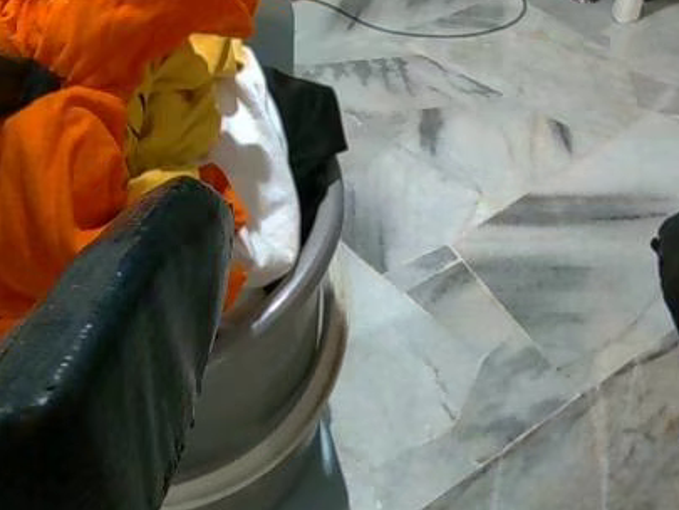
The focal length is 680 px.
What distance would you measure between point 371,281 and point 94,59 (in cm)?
84.2

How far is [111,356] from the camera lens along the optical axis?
0.064 meters

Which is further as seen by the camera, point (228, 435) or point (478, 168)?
point (478, 168)

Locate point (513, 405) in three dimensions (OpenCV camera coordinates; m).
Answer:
(0.258, 0.222, 0.979)

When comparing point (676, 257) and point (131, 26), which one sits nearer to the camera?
point (676, 257)

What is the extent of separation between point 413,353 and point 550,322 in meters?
0.231

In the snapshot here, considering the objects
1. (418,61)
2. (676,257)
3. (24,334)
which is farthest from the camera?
(418,61)

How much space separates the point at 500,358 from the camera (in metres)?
1.032

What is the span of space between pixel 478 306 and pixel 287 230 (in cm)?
74.2

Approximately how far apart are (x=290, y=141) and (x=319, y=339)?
0.163 meters

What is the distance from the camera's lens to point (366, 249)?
119.3 cm

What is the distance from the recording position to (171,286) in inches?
3.03

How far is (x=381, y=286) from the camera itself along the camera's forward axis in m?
1.138

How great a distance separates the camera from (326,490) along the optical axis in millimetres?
640

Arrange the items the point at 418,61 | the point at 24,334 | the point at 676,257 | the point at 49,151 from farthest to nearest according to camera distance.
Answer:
the point at 418,61
the point at 49,151
the point at 676,257
the point at 24,334

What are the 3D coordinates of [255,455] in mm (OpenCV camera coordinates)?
(-55, 135, 464)

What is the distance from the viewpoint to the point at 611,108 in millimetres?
1427

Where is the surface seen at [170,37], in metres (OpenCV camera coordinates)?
(-0.089, -0.114, 0.354)

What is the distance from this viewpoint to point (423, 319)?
108.7cm

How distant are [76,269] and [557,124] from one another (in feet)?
4.728

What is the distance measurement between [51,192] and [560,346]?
88.6cm

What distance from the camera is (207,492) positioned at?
0.437 m

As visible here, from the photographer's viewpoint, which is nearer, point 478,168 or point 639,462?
point 639,462
